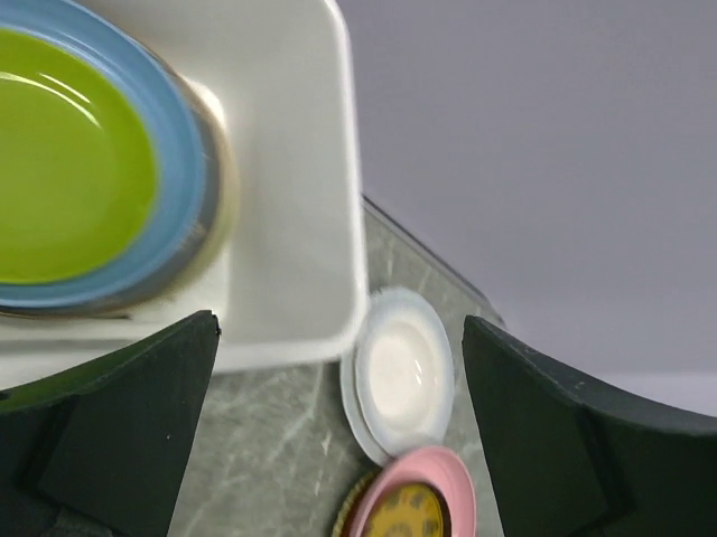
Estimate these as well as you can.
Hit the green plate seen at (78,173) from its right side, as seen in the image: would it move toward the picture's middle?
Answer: no
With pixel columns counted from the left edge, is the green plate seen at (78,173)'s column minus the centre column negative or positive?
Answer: negative
